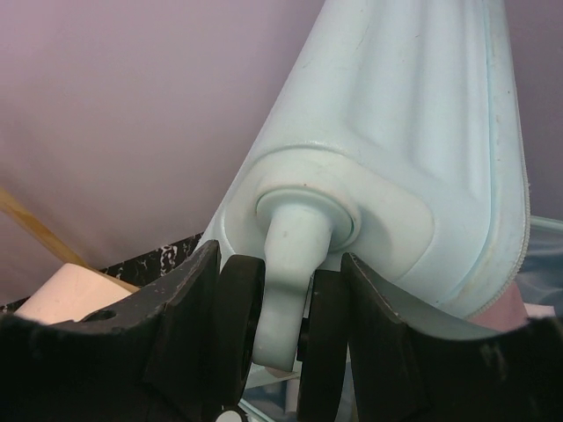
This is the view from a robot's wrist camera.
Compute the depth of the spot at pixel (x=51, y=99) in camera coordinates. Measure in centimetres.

54.2 cm

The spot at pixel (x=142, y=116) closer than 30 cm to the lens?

no

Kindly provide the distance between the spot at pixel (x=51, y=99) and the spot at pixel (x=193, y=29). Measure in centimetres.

25.2 cm

